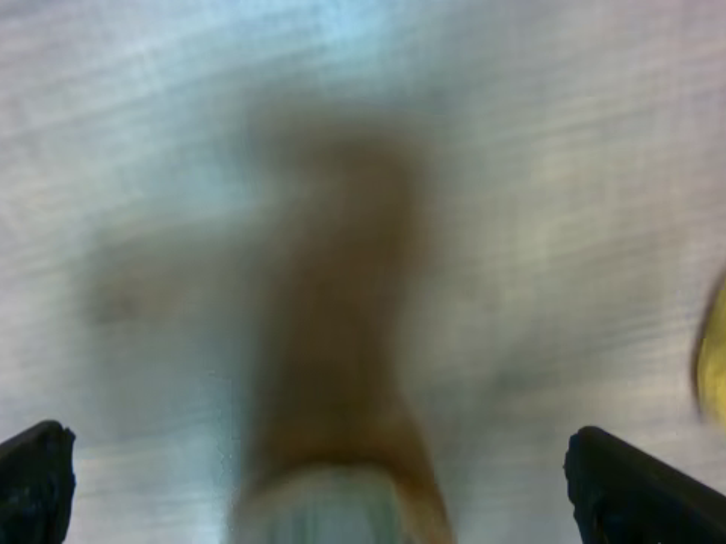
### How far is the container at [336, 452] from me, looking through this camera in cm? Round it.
13

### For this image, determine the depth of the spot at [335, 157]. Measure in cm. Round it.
11

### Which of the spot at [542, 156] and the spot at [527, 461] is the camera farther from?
spot at [527, 461]

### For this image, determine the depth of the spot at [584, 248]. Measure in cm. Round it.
12

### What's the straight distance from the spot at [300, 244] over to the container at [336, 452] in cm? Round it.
6

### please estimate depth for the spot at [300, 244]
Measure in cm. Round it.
12

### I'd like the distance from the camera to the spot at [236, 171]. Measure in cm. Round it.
11

